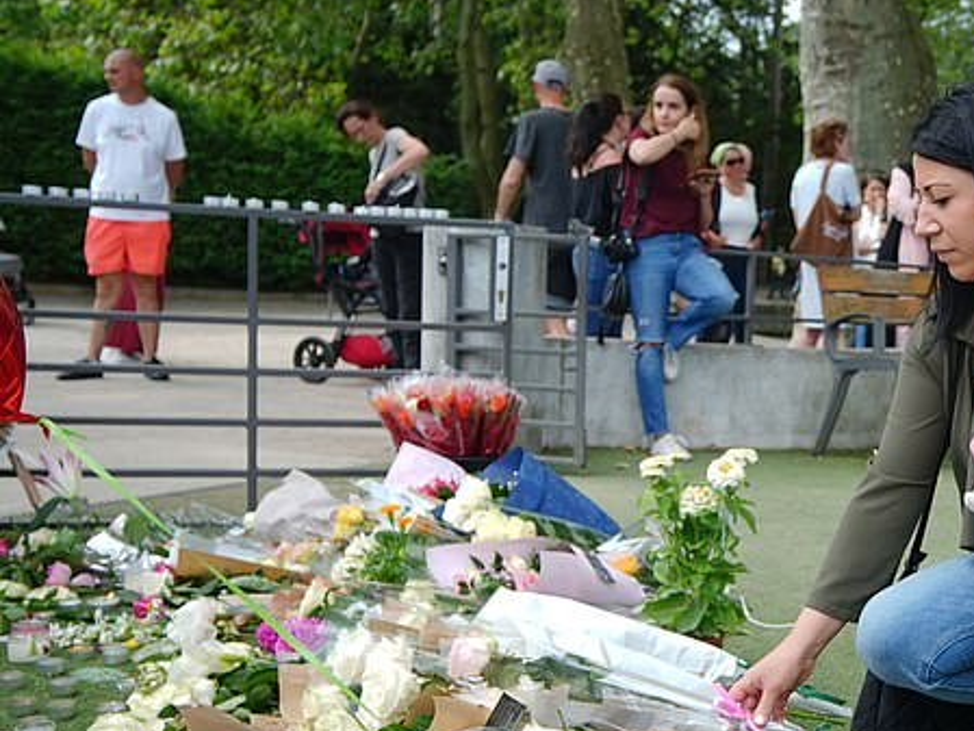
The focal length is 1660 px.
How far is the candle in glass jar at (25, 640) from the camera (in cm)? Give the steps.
Endpoints: (6, 640), (49, 640)
Real size ≈ 11.0 cm
Size in the image = 49 - 6 = 43 px
Distance = focal length · real size / size in the image = 1660 · 11.0 / 43 = 424.7 cm
